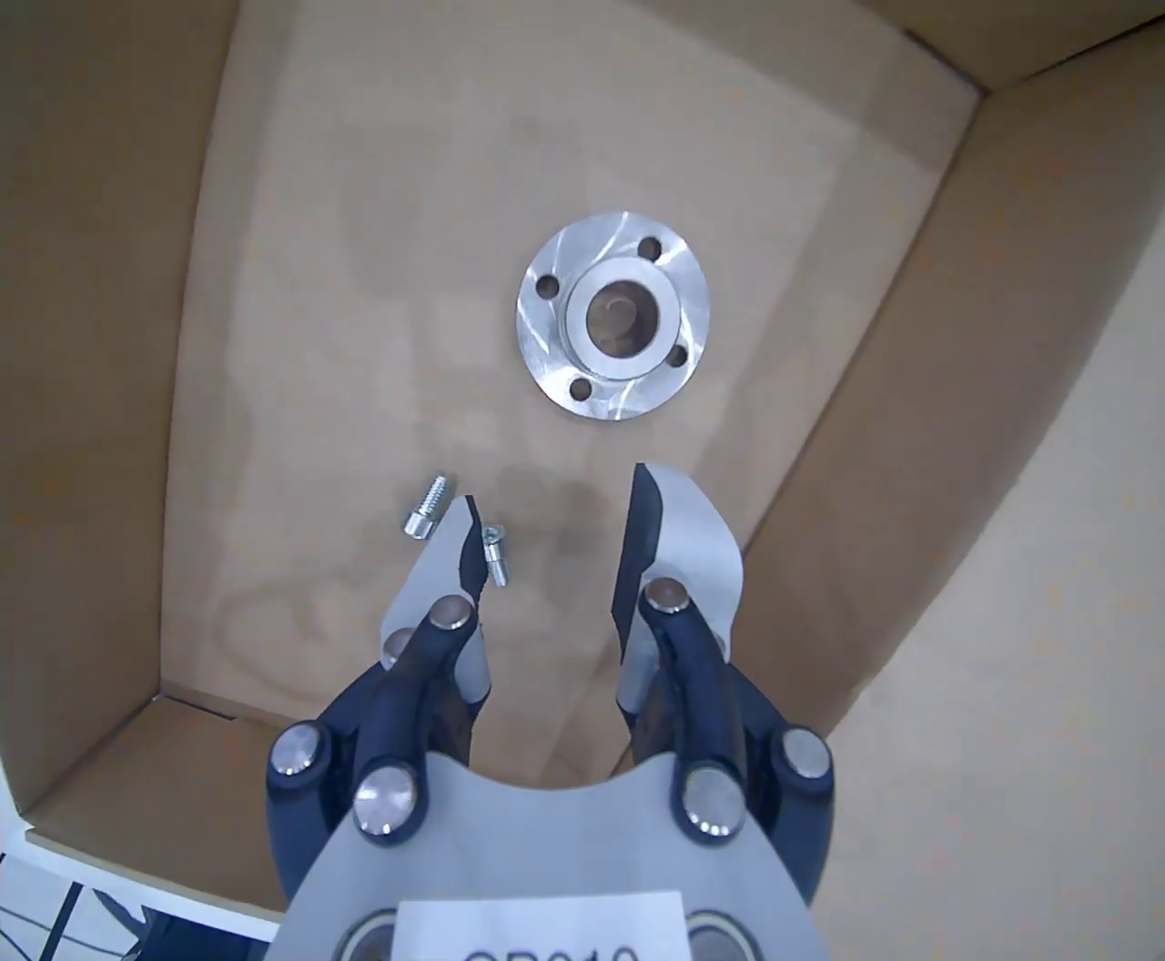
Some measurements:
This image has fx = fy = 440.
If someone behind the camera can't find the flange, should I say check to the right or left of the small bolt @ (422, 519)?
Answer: Right
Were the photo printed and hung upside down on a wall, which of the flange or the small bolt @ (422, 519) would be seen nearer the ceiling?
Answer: The small bolt
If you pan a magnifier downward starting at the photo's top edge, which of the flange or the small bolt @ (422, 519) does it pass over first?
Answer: The flange
